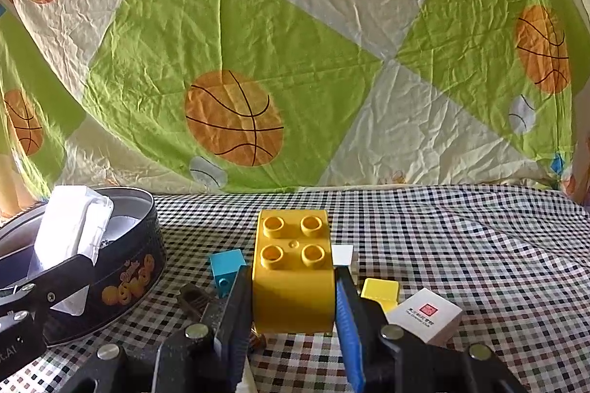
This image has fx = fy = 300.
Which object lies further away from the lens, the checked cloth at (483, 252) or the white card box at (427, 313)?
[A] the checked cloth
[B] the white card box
A
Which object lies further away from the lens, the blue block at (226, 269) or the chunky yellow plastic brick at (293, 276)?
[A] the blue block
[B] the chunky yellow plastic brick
A
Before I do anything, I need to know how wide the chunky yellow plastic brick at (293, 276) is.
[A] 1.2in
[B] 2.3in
A
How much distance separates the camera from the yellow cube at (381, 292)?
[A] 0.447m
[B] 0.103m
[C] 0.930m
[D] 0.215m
D
